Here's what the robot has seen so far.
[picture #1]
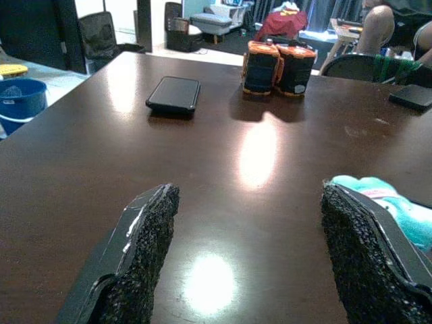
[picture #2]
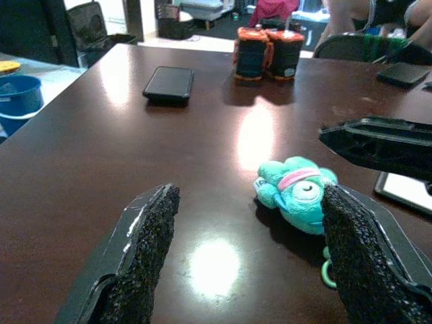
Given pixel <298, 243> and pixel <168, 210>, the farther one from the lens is pixel <298, 243>.
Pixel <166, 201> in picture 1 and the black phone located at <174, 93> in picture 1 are fifteen inches apart.
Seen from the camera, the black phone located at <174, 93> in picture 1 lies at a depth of eighteen inches.
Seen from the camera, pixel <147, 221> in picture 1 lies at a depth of three inches.
